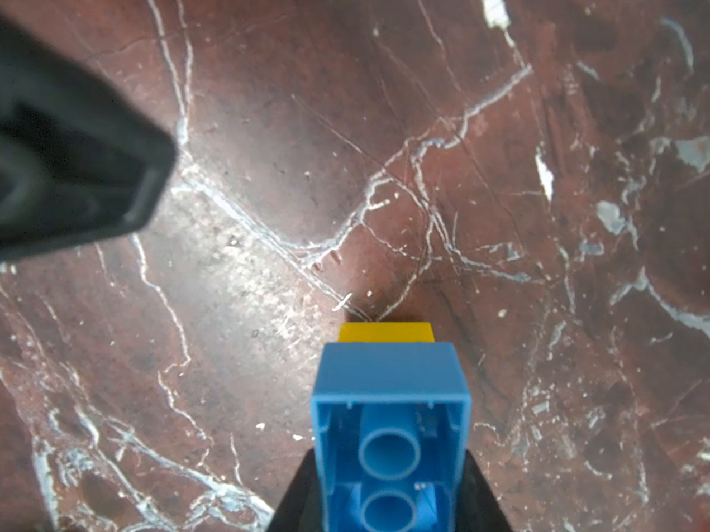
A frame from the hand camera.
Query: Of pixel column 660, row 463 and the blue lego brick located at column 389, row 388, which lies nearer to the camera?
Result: The nearer one is the blue lego brick located at column 389, row 388.
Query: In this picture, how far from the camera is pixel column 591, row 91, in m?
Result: Roughly 0.109 metres from the viewpoint.
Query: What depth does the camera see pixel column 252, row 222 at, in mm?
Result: Maybe 129 millimetres.
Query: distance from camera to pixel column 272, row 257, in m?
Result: Maybe 0.133 metres.
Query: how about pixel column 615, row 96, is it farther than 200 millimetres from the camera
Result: no
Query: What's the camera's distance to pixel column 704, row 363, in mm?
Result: The depth is 138 millimetres.
